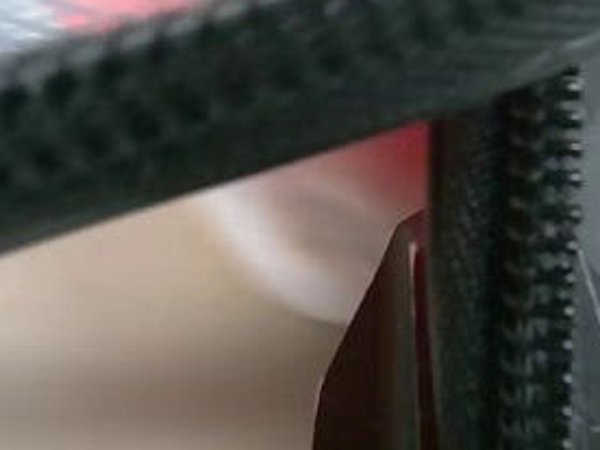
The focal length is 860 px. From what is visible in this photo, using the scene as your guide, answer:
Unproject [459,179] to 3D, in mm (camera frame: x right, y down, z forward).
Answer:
(14, -4, 74)

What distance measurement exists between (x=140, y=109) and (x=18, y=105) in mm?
15

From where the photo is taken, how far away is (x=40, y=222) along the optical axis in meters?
0.07

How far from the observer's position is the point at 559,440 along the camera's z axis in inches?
2.42

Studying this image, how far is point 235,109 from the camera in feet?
0.21

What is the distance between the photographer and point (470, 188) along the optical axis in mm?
74

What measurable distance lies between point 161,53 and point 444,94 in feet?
0.07

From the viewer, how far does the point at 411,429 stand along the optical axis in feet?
0.22

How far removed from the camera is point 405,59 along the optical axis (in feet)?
0.21

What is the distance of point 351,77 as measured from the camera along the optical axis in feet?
0.21

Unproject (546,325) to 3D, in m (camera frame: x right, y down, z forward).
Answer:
(0.019, 0.008, 0.067)

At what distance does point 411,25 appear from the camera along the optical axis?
0.06 metres

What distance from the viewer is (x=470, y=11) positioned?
6.4 centimetres

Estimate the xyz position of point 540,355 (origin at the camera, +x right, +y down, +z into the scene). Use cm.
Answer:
(1.8, 1.0, 6.5)

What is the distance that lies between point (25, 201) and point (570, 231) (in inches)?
1.72
